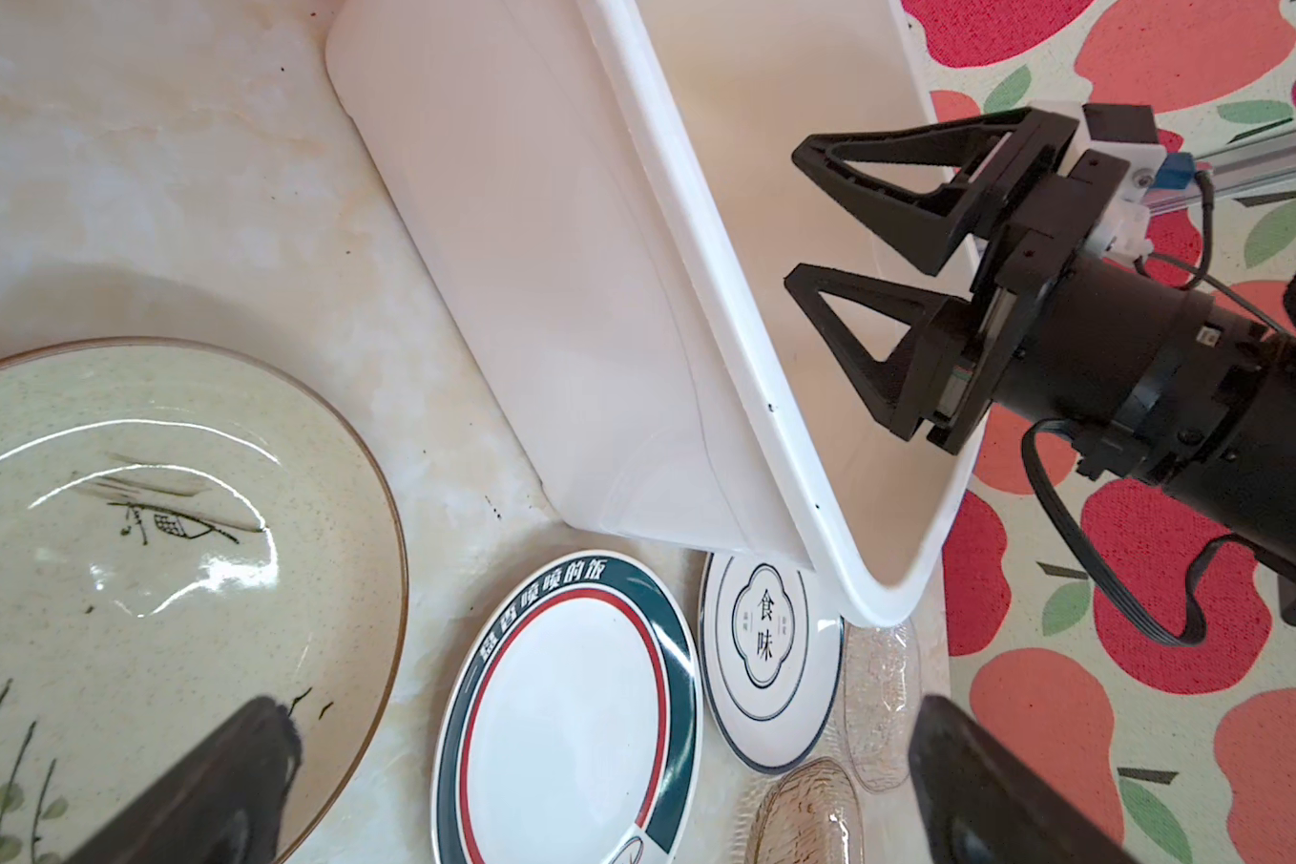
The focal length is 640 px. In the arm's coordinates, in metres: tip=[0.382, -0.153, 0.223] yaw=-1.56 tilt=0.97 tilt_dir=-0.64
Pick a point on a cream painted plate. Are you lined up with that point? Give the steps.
Cream painted plate: at (100, 549)
Spot straight below the gripper: (231, 611)
Error right in the picture ≈ -0.044 m
Error up in the picture ≈ 0.021 m
Picture right, in the arm's axes = (cos(yaw), sin(yaw)) = (cos(-1.56), sin(-1.56)) = (0.011, -1.000)
Picture up, in the arm's axes = (-sin(yaw), cos(yaw)) = (1.000, 0.011)
Move = error right * picture right + error up * picture up = -0.044 * (0.011, -1.000) + 0.021 * (1.000, 0.011) = (0.021, 0.044) m
New position = tip + move = (0.382, -0.153) + (0.021, 0.044) = (0.403, -0.109) m
Distance to move = sqrt(0.021^2 + 0.044^2) = 0.049 m
Lined up (within 0.02 m)? 0.049 >= 0.02, so no
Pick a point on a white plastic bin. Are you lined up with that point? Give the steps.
White plastic bin: at (622, 8)
Spot straight below the gripper: (231, 611)
Error right in the picture ≈ 0.030 m
Error up in the picture ≈ 0.149 m
Picture right, in the arm's axes = (cos(yaw), sin(yaw)) = (cos(-1.56), sin(-1.56)) = (0.011, -1.000)
Picture up, in the arm's axes = (-sin(yaw), cos(yaw)) = (1.000, 0.011)
Move = error right * picture right + error up * picture up = 0.030 * (0.011, -1.000) + 0.149 * (1.000, 0.011) = (0.149, -0.028) m
New position = tip + move = (0.382, -0.153) + (0.149, -0.028) = (0.531, -0.181) m
Distance to move = sqrt(0.149^2 + (-0.028)^2) = 0.152 m
Lined up (within 0.02 m)? 0.152 >= 0.02, so no
